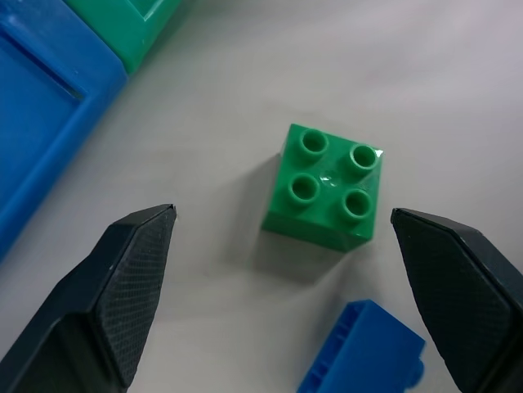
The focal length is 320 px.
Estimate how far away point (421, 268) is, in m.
0.083
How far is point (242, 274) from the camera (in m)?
0.111
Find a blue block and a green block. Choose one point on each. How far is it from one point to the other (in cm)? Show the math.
Blue block: at (359, 354), depth ~ 9.1 cm
Green block: at (327, 184), depth ~ 10.3 cm
Difference in the image plane ~ 4.9 cm
Depth difference = 10.3 - 9.1 = 1.2 cm
Straight-line distance = sqrt(difference in the image plane**2 + depth difference**2) = sqrt(4.9**2 + 1.2**2) = 5.0 cm
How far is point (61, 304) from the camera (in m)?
0.056
